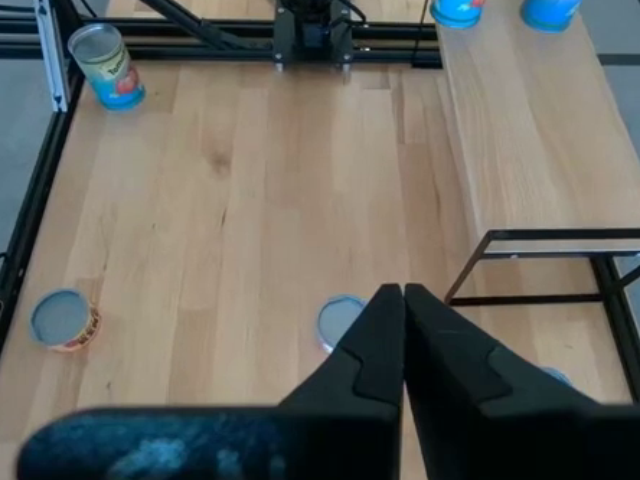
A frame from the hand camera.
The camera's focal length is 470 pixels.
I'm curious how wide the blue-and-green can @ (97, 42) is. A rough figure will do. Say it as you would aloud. Six centimetres
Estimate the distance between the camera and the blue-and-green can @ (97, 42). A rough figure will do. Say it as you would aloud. Sixty-two centimetres
